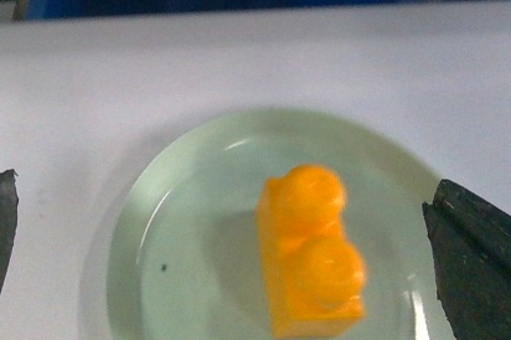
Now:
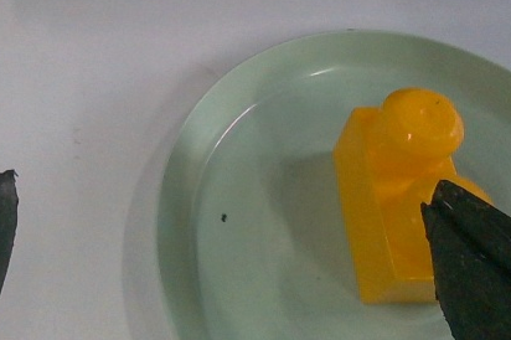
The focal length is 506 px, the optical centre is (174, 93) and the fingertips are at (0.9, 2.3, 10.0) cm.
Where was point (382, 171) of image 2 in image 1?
[286, 230]
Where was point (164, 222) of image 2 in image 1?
[114, 271]
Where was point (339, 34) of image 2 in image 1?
[264, 111]
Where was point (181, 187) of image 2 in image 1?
[129, 241]
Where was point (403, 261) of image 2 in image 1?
[300, 303]
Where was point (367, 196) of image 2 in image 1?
[276, 250]
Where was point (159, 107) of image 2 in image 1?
[114, 169]
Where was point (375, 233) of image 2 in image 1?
[281, 281]
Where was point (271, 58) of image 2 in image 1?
[208, 130]
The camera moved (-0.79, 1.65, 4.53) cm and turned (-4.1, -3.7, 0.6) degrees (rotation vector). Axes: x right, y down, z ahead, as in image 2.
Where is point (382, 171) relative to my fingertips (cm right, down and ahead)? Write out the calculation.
Same point in image 1: (286, 230)
Lens distortion: small
With the camera's turn undone = (286, 230) rotated by (4.1, 3.7, -0.6) degrees = (320, 192)
Shift in x = 320 - 382 = -62 px
Pixels from centre = 320 - 174 = 146 px
Depth = (focal length × move right - pixels from centre × move ahead) / shift = (506 × (-0.79) - 146 × 4.53) / (-62) = (-399.74 - 661.38) / (-62) = -1061.12 / (-62) = 17.1 cm
Right of the camera = (x - centre x) × depth / focal length = (382 - 174) × 17.1 / 506 = 7.0 cm
Down from the camera = (y - centre y) × depth / focal length = (171 - 93) × 17.1 / 506 = 2.6 cm
From the fingertips = (right, down, depth) - fingertips = (7.0, 2.6, 17.1) - (0.9, 2.3, 10.0) = (6.1, 0.3, 7.1) cm
Is that point where the fingertips would close? no
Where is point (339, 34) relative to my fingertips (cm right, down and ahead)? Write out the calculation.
Same point in image 1: (264, 111)
Lens distortion: small
With the camera's turn undone = (264, 111) rotated by (4.1, 3.7, -0.6) degrees = (298, 74)
Shift in x = 298 - 339 = -41 px
Pixels from centre = 298 - 174 = 124 px
Depth = (focal length × move right - pixels from centre × move ahead) / shift = (506 × (-0.79) - 124 × 4.53) / (-41) = (-399.74 - 561.72) / (-41) = -961.46 / (-41) = 23.5 cm
Right of the camera = (x - centre x) × depth / focal length = (339 - 174) × 23.5 / 506 = 7.7 cm
Down from the camera = (y - centre y) × depth / focal length = (34 - 93) × 23.5 / 506 = -2.7 cm
From the fingertips = (right, down, depth) - fingertips = (7.7, -2.7, 23.5) - (0.9, 2.3, 10.0) = (6.8, -5.0, 13.5) cm
Is that point where the fingertips would close? no
